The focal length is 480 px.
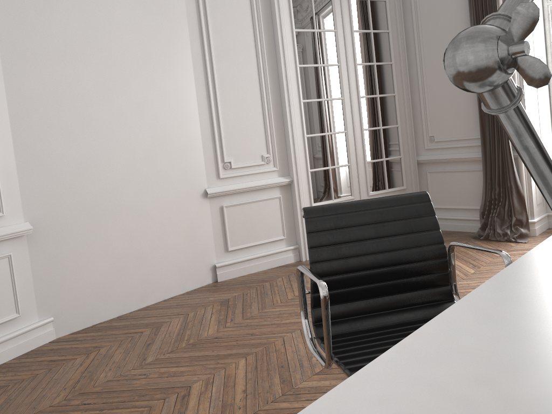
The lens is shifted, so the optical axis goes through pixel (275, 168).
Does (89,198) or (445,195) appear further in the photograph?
(445,195)

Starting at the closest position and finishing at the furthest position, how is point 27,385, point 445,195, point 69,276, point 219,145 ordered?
point 27,385 < point 69,276 < point 219,145 < point 445,195

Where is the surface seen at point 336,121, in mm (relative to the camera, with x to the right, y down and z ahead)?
(600, -468, 4716)

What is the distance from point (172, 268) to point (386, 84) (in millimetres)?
2866

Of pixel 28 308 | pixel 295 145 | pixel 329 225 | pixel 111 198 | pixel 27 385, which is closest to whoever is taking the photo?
pixel 329 225

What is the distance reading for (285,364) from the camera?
249cm

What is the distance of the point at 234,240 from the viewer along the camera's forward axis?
13.9 ft

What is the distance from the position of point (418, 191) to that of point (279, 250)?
5.85ft

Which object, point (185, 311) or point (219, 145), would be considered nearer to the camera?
point (185, 311)

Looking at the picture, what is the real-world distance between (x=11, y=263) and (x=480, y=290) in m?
2.85

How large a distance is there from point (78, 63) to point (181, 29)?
0.96 meters

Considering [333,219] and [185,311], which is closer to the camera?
[333,219]

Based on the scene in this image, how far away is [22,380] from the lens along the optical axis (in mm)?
2639

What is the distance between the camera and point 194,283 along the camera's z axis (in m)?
4.00

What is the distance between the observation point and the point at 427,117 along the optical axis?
5129 mm

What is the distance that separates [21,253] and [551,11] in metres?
5.29

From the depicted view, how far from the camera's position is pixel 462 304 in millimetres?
1088

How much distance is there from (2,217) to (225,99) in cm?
198

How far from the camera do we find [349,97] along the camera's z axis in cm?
479

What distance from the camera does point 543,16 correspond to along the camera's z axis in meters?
4.83

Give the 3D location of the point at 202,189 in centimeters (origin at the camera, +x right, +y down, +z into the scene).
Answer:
(-63, 18, 409)

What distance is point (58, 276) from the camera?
324 centimetres

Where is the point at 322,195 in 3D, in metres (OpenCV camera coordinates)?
(0.45, 0.26, 4.63)
